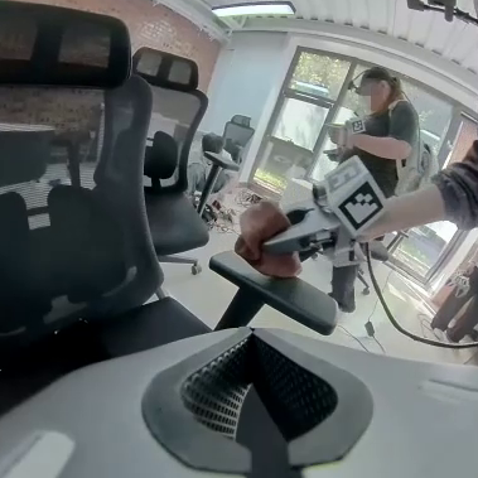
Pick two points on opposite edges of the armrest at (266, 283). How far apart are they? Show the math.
Actual size ≈ 24.0 cm
Endpoints: (214, 256), (336, 319)
Size in the image = √((336 - 214)² + (319 - 256)²) = 137 px
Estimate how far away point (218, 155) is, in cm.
81.1
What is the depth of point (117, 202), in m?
0.35
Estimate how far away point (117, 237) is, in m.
0.35
